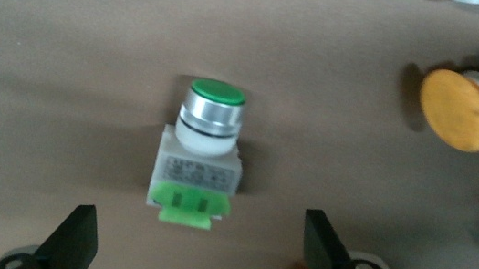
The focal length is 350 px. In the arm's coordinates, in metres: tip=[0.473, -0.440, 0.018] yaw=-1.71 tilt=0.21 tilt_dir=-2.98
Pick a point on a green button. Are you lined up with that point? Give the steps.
Green button: pixel (199, 151)
Going straight down, the gripper lands at: (201, 229)
Error right in the picture ≈ 0.001 m
Error up in the picture ≈ 0.039 m
Picture right, in the arm's axes = (cos(yaw), sin(yaw)) = (cos(-1.71), sin(-1.71)) = (-0.139, -0.990)
Picture up, in the arm's axes = (-sin(yaw), cos(yaw)) = (0.990, -0.139)
Move = error right × picture right + error up × picture up = 0.001 × (-0.139, -0.990) + 0.039 × (0.990, -0.139) = (0.038, -0.006) m
Target = tip + move = (0.473, -0.440) + (0.038, -0.006) = (0.511, -0.446) m
Length of the move = √(0.038² + (-0.006)²) = 0.038 m
Lined up (within 0.02 m)? 0.038 ≥ 0.02, so no
